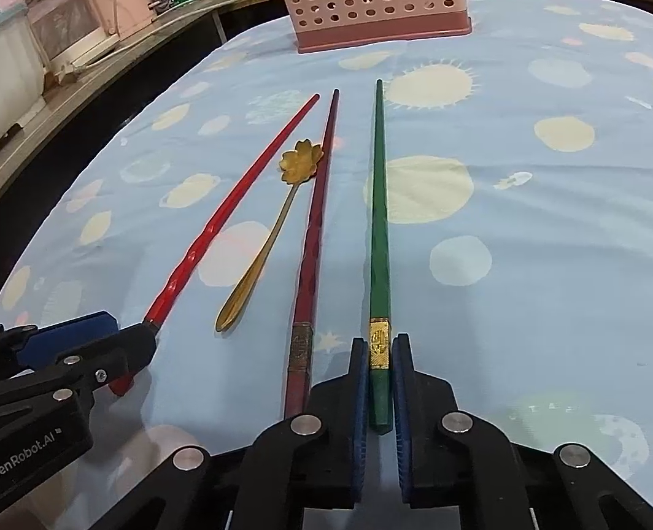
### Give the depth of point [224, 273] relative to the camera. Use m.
0.177 m or so.

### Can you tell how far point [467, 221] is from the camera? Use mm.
153 mm, roughly.

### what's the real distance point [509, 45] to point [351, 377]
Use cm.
It comes to 30.2 cm.

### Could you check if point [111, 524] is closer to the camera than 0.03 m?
nope

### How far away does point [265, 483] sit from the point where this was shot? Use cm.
Roughly 6.0 cm.

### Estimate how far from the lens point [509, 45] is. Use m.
That's 0.254 m.

